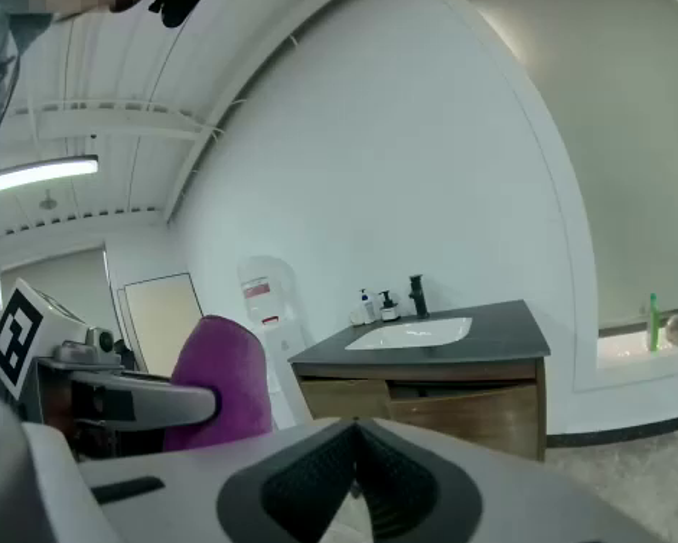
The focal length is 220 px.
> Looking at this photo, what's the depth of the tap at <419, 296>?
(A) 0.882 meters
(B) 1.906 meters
A
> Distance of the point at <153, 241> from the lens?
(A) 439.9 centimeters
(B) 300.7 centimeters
B
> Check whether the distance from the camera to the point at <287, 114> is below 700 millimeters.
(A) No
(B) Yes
A
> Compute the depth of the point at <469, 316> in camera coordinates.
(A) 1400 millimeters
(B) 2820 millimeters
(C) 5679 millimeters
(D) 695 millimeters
D
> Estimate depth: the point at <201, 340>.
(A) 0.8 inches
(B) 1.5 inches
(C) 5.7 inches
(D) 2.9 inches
C
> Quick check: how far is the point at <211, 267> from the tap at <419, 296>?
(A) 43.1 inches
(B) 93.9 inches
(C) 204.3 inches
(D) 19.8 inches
B
